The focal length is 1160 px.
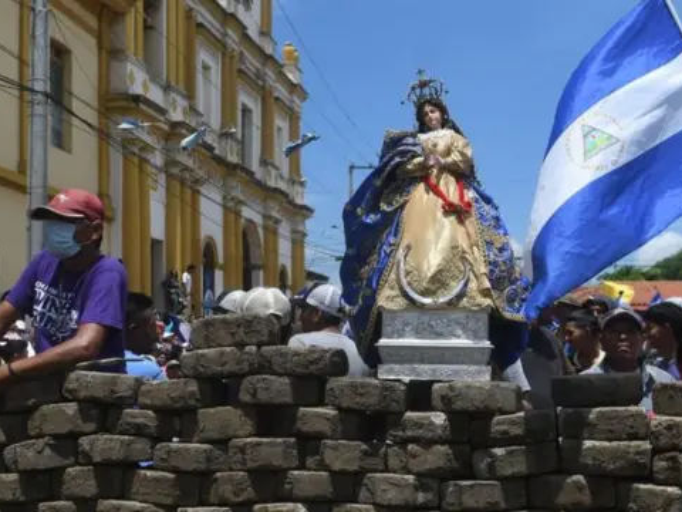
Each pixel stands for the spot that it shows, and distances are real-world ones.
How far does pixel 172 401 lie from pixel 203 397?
0.41 ft

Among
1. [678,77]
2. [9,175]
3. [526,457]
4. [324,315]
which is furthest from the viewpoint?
[9,175]

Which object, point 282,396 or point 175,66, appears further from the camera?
point 175,66

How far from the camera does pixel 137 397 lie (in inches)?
177

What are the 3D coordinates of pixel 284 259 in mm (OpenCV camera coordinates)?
(-1868, 118, 38699)

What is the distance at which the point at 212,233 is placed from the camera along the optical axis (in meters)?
30.1

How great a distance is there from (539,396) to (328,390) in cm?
116

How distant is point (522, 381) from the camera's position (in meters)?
5.98

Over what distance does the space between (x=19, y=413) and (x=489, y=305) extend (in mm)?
2221

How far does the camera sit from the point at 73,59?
21644 mm

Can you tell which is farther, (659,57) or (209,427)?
(659,57)

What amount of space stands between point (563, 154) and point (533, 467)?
1.81 meters

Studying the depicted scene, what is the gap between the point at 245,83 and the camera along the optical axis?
1324 inches

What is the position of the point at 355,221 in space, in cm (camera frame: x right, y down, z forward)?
(8, -18, 596)

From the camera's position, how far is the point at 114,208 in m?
23.6

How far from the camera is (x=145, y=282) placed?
2467 centimetres

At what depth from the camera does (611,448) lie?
4016 mm

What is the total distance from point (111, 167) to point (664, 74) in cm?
1920

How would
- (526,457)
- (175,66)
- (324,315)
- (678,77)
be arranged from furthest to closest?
(175,66)
(324,315)
(678,77)
(526,457)

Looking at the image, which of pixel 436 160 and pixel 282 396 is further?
pixel 436 160

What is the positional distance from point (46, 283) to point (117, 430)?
2.55ft

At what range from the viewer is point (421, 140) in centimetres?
577

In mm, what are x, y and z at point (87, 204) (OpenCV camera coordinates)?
(-1045, -214, 4781)
